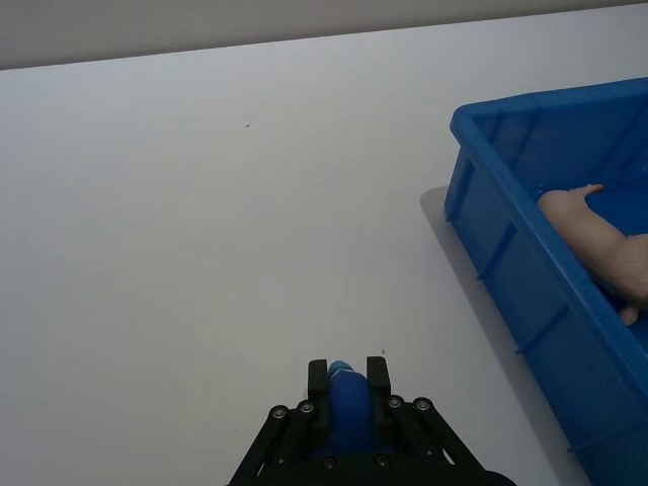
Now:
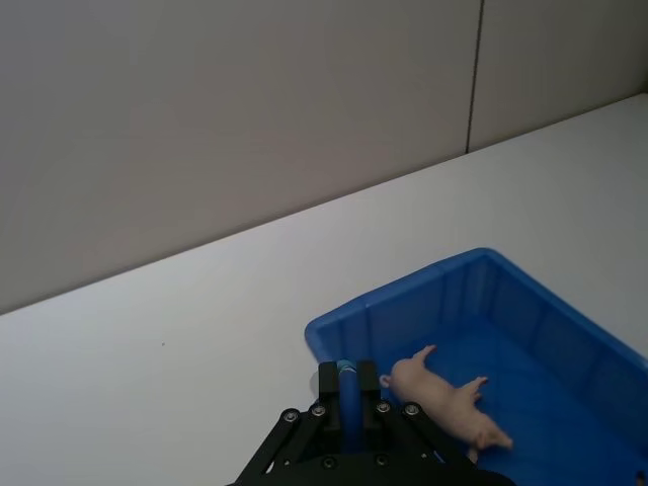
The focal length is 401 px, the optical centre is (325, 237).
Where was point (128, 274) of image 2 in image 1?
[209, 51]
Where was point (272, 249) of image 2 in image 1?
[383, 58]
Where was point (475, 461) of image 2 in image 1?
[631, 323]
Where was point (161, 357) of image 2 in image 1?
[243, 137]
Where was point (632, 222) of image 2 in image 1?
out of view
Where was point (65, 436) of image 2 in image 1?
[132, 187]
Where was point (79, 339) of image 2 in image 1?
[151, 100]
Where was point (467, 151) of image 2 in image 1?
out of view
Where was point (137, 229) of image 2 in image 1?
out of view
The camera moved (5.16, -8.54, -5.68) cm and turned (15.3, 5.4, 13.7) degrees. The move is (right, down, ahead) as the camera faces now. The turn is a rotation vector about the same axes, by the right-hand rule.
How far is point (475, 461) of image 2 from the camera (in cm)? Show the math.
Match in image 1: (631, 323)
Lens distortion: small
Corrected for the turn = (631, 323) rotated by (-15.3, -5.4, -13.7) degrees = (618, 359)
Parallax in x = 618 - 475 = 143 px
Pixels from centre = 618 - 325 = 293 px
Depth = (focal length × move right - pixels from centre × move ahead) / parallax = (401 × 5.16 - 293 × (-5.68)) / 143 = (2069.16 - (-1664.24)) / 143 = 3733.4 / 143 = 26.1 cm
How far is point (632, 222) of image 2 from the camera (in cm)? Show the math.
Match in image 1: out of view, so can't triangulate
Depth ≈ 45.7 cm
